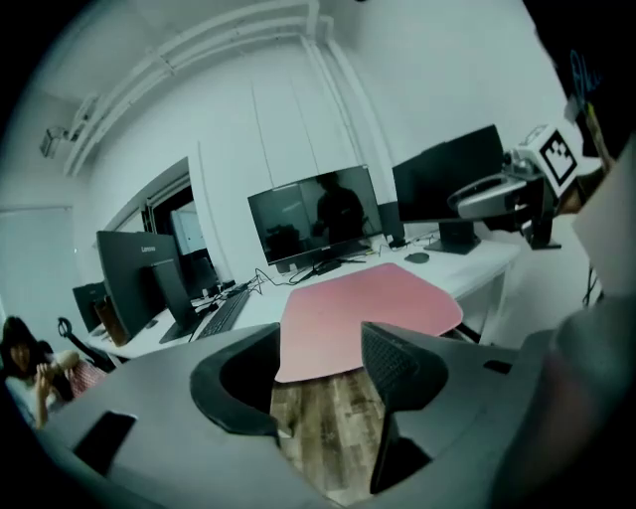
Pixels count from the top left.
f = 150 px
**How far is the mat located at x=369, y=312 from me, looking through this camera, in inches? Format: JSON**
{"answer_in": 13.9}

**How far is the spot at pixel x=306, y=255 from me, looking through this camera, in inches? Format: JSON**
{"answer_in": 33.4}

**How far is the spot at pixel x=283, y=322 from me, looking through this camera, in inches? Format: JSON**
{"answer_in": 16.0}

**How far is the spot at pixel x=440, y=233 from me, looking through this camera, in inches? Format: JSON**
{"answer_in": 24.5}

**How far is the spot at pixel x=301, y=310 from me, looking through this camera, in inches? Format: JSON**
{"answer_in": 17.7}

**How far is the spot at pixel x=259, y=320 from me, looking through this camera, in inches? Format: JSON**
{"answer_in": 17.7}

